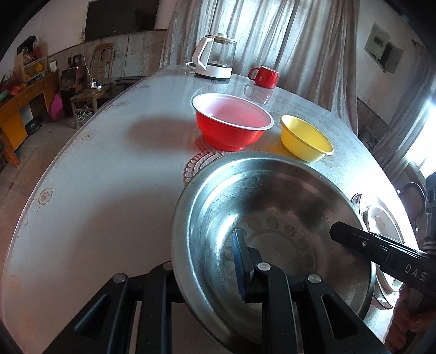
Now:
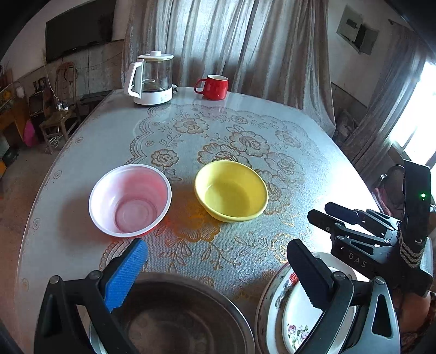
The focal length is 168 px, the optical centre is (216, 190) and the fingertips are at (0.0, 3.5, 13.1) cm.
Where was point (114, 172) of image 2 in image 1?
[213, 96]
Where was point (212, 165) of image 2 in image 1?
[289, 116]
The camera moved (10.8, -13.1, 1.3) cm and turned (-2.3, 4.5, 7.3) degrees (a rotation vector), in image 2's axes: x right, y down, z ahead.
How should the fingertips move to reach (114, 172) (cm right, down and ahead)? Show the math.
In image 1: (213, 96)
Lens distortion: too large to triangulate
Estimated depth ≈ 21.5 cm
Right of the camera ≈ -15.1 cm
Down from the camera ≈ -2.7 cm
Offset = (right, down, depth) − fingertips = (-15.1, -2.7, 21.5) − (0.0, 3.5, 13.1) = (-15.1, -6.2, 8.4) cm
Between the fingers? no
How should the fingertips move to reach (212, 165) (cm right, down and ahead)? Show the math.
In image 1: (289, 116)
Lens distortion: too large to triangulate
Estimated depth ≈ 27.8 cm
Right of the camera = (x − centre x) × depth / focal length = (212 − 216) × 27.8 / 168 = -0.7 cm
Down from the camera = (y − centre y) × depth / focal length = (165 − 190) × 27.8 / 168 = -4.1 cm
Offset = (right, down, depth) − fingertips = (-0.7, -4.1, 27.8) − (0.0, 3.5, 13.1) = (-0.7, -7.6, 14.7) cm
Between the fingers? no
